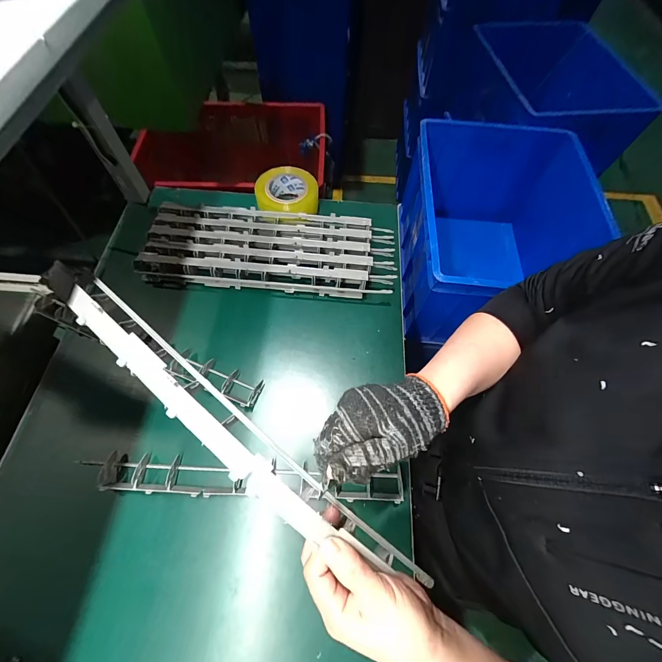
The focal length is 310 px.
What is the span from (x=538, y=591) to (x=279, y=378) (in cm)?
41.7

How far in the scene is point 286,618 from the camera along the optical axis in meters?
0.40

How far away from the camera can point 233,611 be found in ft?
1.27

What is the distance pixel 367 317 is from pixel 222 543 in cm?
41.5

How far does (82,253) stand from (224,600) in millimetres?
2084

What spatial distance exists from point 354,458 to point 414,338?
650 mm

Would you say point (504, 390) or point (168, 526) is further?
point (168, 526)

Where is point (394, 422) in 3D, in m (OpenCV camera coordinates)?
(0.051, 0.074, 0.248)

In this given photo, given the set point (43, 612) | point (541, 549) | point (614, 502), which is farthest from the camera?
point (43, 612)

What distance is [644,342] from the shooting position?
189 mm

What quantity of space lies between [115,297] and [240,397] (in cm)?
25.1

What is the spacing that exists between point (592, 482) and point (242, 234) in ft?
1.92

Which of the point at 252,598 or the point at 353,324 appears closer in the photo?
the point at 252,598

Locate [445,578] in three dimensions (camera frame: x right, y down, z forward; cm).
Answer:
(15.8, 34.3, 42.9)

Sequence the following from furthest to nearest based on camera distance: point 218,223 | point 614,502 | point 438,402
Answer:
point 218,223 → point 438,402 → point 614,502

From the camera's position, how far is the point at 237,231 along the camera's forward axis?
592 mm

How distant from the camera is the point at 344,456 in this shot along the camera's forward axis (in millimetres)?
242

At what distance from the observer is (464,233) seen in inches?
41.52

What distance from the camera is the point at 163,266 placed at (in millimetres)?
562

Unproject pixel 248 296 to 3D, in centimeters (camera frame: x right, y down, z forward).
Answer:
(-15.6, -6.6, 58.8)

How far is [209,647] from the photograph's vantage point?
369 mm

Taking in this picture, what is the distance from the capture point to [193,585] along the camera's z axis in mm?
399

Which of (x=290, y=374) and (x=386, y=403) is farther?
(x=290, y=374)
